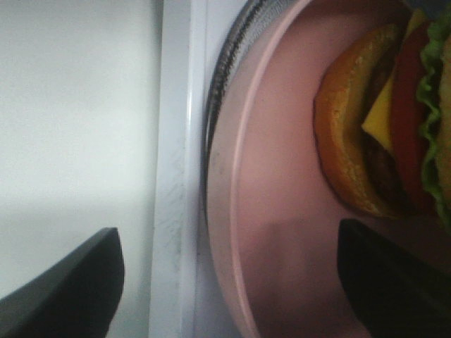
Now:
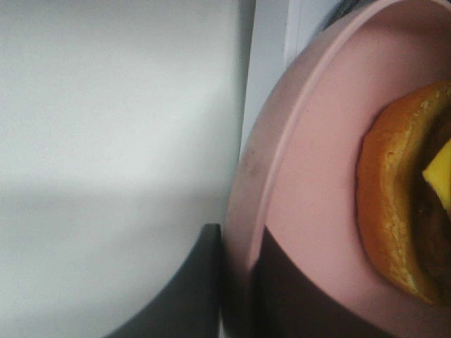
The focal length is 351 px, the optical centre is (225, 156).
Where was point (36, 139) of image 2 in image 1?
out of view
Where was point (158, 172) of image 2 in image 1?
[73, 195]
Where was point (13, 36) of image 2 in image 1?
out of view
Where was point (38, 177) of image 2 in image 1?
out of view
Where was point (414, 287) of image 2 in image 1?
moved
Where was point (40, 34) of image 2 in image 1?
out of view
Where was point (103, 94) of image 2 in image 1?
out of view
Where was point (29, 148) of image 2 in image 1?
out of view
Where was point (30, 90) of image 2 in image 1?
out of view
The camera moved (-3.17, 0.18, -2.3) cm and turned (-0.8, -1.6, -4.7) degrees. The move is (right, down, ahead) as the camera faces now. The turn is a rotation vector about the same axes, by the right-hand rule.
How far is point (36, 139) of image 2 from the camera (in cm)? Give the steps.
Match in image 1: out of view, so can't triangulate
Depth ≈ 15.9 cm
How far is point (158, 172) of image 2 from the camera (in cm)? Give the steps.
Match in image 1: (73, 195)
Lens distortion: small
Without the rotation = (73, 195) rotated by (0.8, 1.6, 4.7) degrees = (82, 178)
Disparity in x = 82 - 158 = -76 px
Pixels from centre = 82 - 225 = -143 px
Depth = (focal length × move right - pixels from centre × move ahead) / disparity = (351 × (-3.17) - (-143) × (-2.3)) / (-76) = (-1112.67 - 328.9) / (-76) = -1441.57 / (-76) = 19.0 cm
